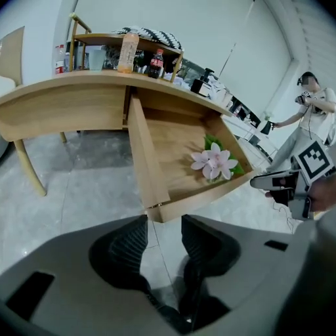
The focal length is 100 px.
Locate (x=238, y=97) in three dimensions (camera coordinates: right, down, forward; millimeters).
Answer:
(1180, -1190, 1264)

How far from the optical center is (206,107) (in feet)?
1.204

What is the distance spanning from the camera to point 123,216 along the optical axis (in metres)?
0.392

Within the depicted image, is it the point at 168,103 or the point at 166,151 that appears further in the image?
the point at 168,103

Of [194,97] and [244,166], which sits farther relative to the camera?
[244,166]

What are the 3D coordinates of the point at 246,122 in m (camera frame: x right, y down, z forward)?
(1.652, -0.955, 1.683)

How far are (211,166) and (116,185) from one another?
0.449 metres

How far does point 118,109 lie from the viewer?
0.675 feet

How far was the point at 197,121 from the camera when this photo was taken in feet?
1.283

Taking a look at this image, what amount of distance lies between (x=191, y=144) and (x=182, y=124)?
0.281 ft

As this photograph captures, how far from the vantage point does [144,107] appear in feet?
0.952

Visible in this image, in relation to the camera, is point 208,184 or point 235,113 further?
point 235,113

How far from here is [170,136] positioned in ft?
0.897

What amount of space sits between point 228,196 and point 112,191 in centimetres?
78.3

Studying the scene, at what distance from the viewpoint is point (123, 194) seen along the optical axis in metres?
0.454

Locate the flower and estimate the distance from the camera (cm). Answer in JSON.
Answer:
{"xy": [213, 162], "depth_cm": 22.7}

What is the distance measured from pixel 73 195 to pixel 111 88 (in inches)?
19.07

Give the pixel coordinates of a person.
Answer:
(312, 99)

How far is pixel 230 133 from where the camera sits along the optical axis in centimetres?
32.8
